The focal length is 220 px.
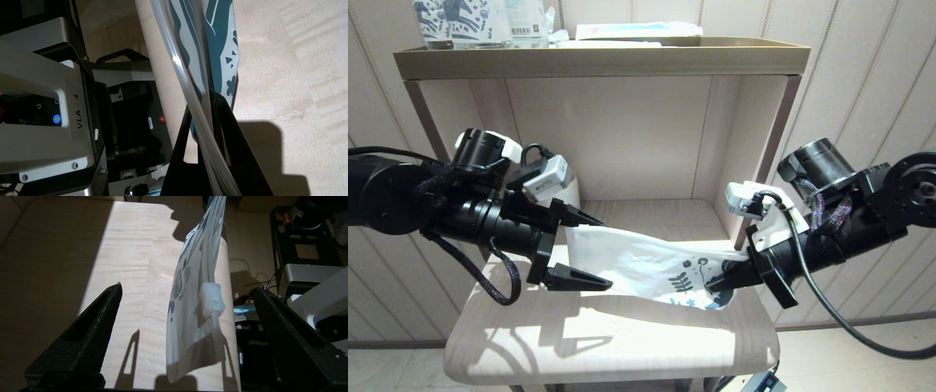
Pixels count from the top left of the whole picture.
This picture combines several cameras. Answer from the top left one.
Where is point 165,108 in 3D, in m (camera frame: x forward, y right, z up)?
(0.218, -0.007, -0.010)

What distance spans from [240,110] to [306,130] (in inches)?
2.13

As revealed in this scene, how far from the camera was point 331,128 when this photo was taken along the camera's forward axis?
16.4 cm

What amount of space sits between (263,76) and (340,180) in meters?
0.100

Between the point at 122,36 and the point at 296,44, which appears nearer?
the point at 296,44

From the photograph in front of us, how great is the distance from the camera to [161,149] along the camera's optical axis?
780 millimetres

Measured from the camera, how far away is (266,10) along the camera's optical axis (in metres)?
0.193

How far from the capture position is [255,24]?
194mm

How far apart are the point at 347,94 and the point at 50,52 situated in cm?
47.1

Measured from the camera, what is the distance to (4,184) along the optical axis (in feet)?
1.391

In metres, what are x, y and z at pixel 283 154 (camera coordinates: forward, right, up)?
(0.171, 0.089, -0.047)

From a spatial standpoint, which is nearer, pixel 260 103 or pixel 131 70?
pixel 260 103

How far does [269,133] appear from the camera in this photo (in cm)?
17.6

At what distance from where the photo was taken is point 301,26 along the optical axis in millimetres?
182

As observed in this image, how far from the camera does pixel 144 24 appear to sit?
0.782 ft

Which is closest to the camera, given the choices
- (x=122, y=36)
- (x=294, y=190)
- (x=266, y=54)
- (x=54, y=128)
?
(x=294, y=190)

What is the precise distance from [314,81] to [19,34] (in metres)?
0.507
